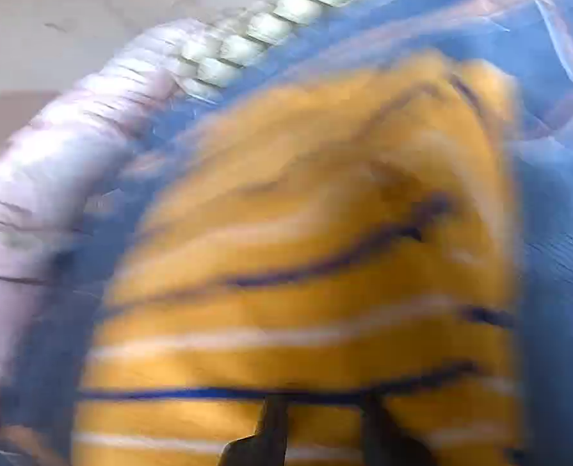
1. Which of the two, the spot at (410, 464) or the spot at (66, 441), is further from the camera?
spot at (66, 441)
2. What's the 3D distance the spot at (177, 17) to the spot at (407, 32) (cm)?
216.8
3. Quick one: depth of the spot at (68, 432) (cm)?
24.7
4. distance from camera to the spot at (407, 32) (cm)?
28.6
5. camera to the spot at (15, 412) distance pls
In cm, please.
36.7
